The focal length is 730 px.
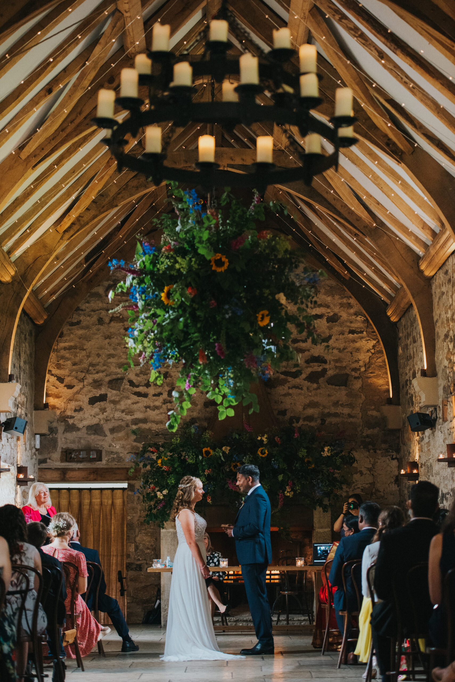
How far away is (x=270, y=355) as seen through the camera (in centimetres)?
357

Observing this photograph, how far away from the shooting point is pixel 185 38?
750cm

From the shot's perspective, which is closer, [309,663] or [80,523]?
[309,663]

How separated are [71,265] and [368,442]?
4.74m

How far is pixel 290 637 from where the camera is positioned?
782cm

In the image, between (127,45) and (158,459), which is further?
(158,459)

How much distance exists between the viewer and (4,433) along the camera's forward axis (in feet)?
27.1

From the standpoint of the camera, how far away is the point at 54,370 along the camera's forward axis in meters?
10.3

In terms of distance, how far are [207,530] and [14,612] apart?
6.15 metres

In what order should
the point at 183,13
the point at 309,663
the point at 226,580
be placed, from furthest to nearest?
the point at 226,580 > the point at 183,13 > the point at 309,663

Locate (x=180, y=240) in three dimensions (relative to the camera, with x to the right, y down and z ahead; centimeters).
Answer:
(-24, -50, 360)

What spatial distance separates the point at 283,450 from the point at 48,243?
3821 millimetres

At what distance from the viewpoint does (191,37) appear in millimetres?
7352

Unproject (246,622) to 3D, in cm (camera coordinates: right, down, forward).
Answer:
(24, 360, 926)

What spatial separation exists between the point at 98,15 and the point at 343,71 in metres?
2.07

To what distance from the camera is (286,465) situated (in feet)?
30.1

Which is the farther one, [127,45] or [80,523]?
[80,523]

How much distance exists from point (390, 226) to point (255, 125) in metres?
2.18

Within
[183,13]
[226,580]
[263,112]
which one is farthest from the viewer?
[226,580]

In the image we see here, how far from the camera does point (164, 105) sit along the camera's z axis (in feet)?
10.1

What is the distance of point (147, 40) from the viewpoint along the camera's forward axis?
6824mm

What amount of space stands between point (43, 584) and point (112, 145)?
270cm

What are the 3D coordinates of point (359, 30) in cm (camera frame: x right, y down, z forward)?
(102, -241, 564)
